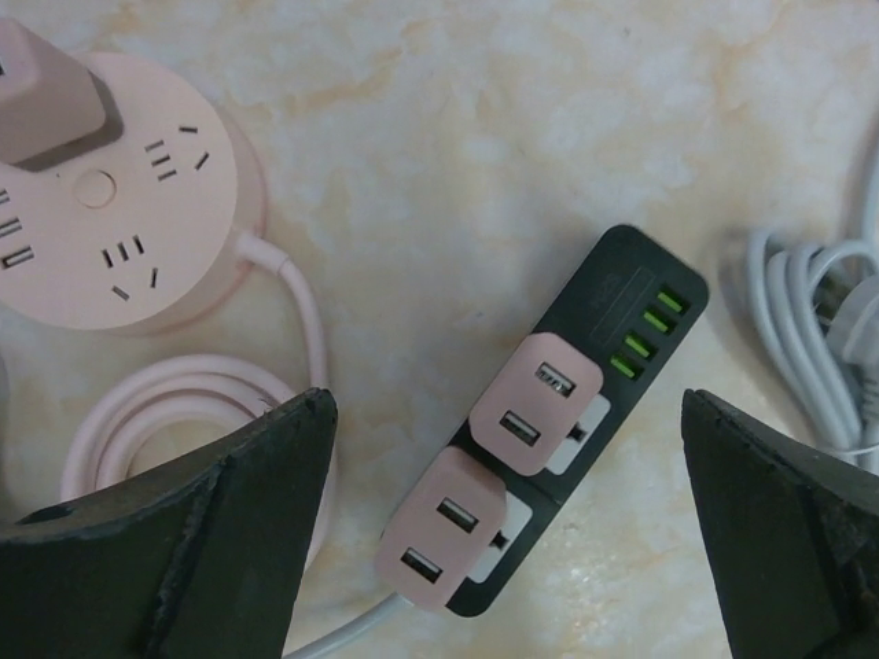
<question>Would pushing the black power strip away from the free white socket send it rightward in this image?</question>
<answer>Yes</answer>
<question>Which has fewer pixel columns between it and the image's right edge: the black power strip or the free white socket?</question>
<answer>The black power strip</answer>
